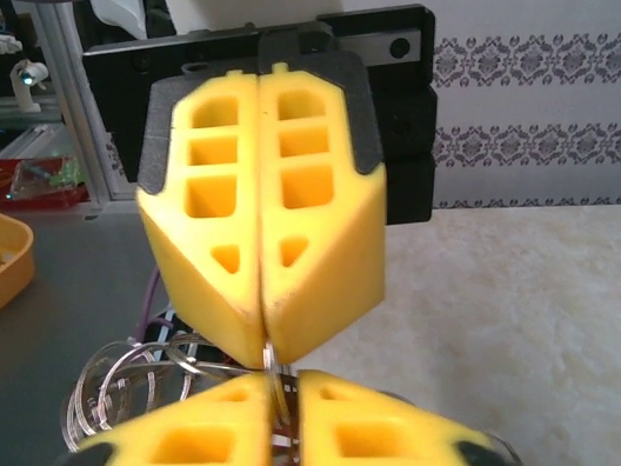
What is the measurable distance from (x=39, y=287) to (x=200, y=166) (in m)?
0.595

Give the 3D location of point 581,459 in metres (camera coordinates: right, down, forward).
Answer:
(0.230, 0.192, 0.409)

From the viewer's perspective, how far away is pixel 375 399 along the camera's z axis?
77 millimetres

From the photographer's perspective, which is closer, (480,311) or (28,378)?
(28,378)

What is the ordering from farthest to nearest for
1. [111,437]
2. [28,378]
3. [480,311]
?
[480,311]
[28,378]
[111,437]

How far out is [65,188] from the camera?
75.3 cm

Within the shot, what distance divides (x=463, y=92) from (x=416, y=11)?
60.4 cm

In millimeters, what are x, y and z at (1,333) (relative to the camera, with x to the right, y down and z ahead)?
(-360, 118, 519)

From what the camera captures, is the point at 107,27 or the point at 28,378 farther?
the point at 28,378

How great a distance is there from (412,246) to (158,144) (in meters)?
0.578

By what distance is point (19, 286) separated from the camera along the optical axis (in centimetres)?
56.2

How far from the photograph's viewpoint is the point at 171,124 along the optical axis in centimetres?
10.2

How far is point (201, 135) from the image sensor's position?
9.8 cm

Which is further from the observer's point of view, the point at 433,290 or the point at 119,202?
the point at 119,202

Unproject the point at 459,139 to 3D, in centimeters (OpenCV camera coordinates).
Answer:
(23.2, -14.6, 73.1)

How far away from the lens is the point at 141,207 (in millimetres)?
90

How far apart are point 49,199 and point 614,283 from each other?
2.694 ft

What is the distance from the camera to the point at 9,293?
0.548 metres

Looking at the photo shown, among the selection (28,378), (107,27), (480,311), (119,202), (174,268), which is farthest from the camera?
(119,202)

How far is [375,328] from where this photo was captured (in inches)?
20.78

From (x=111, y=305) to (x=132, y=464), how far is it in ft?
1.796

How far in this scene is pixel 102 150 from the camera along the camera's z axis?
27.64 inches

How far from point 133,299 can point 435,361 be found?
14.18 inches
